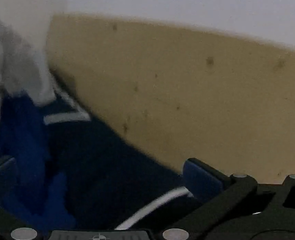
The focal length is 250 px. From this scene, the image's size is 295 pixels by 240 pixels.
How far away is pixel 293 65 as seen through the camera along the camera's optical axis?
1.242ft

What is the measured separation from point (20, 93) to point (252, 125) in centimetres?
48.3

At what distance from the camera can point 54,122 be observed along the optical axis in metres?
0.536

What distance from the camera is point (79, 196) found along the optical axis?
15.36 inches

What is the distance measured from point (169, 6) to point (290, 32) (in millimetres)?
314

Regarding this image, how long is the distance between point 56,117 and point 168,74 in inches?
10.48

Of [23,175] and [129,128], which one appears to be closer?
[23,175]

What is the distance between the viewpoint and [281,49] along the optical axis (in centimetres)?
39.1

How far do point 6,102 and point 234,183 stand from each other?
52.0 cm

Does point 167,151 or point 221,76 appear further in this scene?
point 167,151

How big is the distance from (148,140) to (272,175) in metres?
0.293

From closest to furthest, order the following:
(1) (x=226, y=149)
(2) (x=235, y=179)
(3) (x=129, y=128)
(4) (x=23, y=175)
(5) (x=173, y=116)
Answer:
(2) (x=235, y=179) < (4) (x=23, y=175) < (1) (x=226, y=149) < (5) (x=173, y=116) < (3) (x=129, y=128)

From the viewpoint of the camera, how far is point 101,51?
0.710 m

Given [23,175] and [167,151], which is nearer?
[23,175]

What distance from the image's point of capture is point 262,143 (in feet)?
1.385

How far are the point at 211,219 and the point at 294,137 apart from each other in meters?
0.389

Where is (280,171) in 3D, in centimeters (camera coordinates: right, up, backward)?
(23.2, -9.2, -40.0)

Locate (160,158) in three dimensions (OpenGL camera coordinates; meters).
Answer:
(0.029, -0.085, -0.575)

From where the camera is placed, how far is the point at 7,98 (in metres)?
0.486

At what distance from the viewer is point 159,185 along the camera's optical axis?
1.364 ft

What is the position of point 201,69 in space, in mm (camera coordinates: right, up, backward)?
(109, 98, -501)

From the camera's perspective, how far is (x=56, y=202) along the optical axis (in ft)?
1.210

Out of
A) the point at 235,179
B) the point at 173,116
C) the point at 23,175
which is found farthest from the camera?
the point at 173,116
